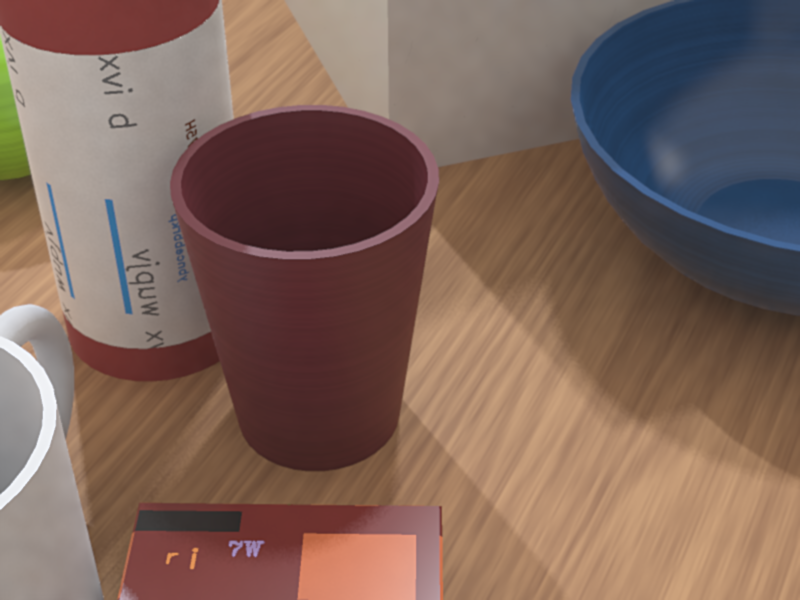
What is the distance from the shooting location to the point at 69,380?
1.245ft

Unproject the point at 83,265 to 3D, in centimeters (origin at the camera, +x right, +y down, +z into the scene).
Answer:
(-9.8, -1.1, 40.7)

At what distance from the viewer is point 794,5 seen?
0.52m

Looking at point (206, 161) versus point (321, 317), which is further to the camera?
point (206, 161)

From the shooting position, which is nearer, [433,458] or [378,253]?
[378,253]

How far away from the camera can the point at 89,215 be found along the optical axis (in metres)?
0.39

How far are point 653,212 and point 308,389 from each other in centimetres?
12.6

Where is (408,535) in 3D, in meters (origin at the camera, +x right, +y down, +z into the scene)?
(0.002, 0.063, 0.351)

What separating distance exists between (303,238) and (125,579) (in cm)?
12.5

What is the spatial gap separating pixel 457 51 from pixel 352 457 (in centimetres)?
17.6

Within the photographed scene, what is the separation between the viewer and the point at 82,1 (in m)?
0.34

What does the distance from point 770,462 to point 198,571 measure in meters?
0.18

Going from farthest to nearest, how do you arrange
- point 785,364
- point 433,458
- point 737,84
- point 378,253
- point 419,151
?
point 737,84 > point 785,364 > point 433,458 > point 419,151 > point 378,253

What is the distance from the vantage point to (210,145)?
1.245 feet

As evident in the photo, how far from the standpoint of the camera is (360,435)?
397 millimetres

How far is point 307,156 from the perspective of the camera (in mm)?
399

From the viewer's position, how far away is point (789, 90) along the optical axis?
0.53 m
